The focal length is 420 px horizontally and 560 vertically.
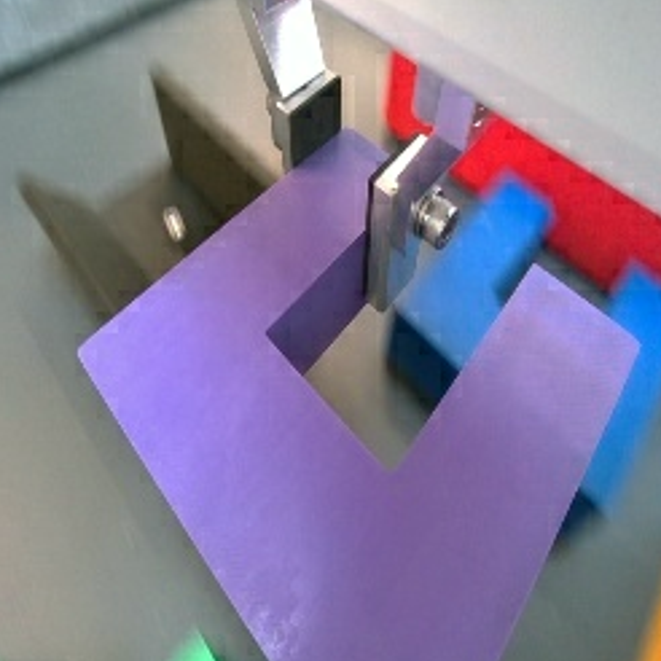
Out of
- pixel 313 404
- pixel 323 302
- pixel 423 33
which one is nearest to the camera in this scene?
pixel 423 33

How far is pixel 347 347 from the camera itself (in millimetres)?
212

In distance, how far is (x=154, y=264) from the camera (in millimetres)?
222

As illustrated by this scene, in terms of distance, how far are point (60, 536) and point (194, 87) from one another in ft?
0.81

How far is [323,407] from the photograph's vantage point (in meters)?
0.10

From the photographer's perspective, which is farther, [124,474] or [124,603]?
[124,474]

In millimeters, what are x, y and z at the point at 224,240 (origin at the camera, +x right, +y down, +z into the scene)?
(-33, -21, 130)

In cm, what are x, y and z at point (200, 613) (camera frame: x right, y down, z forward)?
(-4.9, 8.0, 15.5)

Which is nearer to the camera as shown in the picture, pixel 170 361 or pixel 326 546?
pixel 326 546

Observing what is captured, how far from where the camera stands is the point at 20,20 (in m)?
0.30

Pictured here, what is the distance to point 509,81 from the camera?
64 millimetres

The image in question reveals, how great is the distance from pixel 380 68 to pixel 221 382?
0.29 m

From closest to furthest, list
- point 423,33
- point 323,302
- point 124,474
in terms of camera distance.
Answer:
point 423,33 < point 323,302 < point 124,474

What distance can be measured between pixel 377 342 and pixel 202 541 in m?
0.14

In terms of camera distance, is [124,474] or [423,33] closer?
[423,33]

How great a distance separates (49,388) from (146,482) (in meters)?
0.06

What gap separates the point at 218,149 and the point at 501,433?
0.17 metres

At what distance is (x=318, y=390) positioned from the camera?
201mm

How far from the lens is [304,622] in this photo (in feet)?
0.27

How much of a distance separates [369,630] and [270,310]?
0.07 meters

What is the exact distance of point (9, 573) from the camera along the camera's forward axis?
0.16 metres

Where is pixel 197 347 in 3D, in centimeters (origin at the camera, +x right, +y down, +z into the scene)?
(-3.5, 0.3, 11.1)

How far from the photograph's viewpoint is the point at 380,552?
0.09 m
